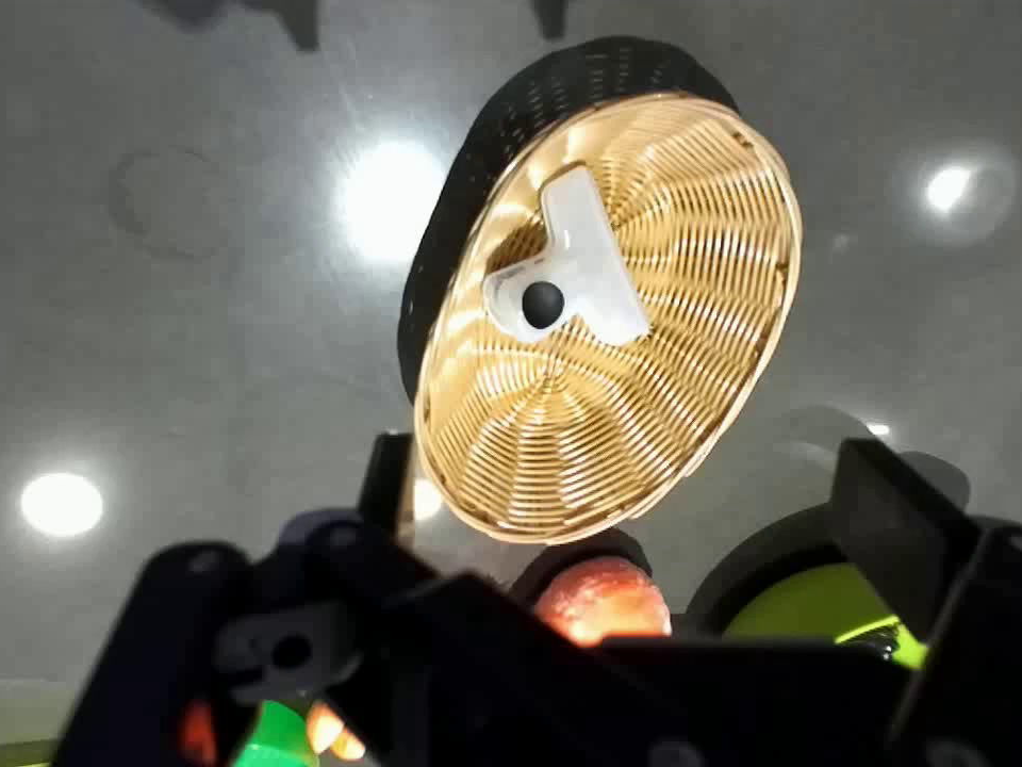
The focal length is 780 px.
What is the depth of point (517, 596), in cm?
49.2
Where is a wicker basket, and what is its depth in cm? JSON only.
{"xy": [571, 422], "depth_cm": 44.1}
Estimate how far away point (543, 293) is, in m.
0.360
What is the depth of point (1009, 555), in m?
0.113
